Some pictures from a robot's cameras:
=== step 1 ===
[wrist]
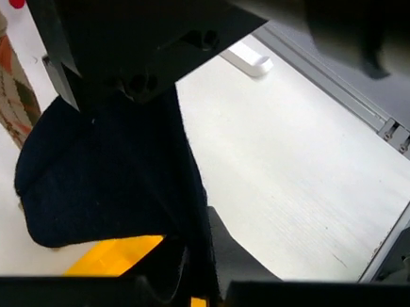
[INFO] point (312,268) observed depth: 42.6 cm
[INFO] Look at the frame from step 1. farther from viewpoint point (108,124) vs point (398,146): point (398,146)
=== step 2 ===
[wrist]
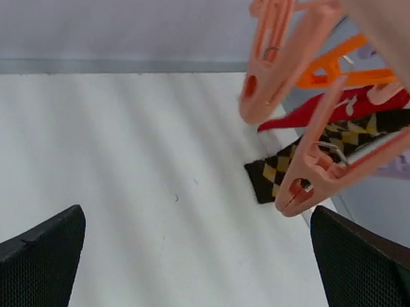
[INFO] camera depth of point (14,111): 43.0 cm
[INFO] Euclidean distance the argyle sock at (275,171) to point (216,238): 13.7 cm
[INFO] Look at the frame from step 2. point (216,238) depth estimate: 48.0 cm
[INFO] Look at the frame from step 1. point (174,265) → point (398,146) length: 57.3 cm
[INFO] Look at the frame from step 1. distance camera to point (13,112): 21.0 cm
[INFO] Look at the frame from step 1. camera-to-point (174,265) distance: 8.7 cm
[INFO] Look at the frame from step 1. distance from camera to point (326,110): 55.7 cm
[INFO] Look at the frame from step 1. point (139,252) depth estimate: 37.6 cm
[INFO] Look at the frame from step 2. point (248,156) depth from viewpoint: 58.6 cm
